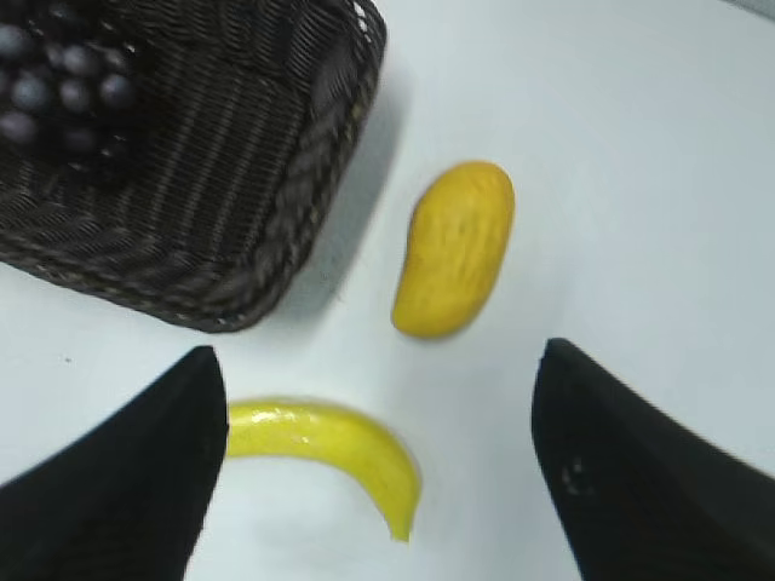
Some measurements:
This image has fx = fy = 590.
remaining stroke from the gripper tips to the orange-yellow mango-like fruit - 0.202 metres
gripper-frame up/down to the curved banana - down: 0.160 metres
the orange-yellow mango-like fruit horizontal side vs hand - right
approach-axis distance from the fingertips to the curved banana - 0.168 metres
